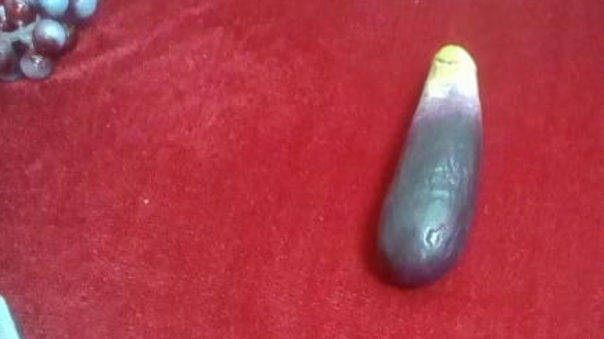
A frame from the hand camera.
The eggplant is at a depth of 16 in.
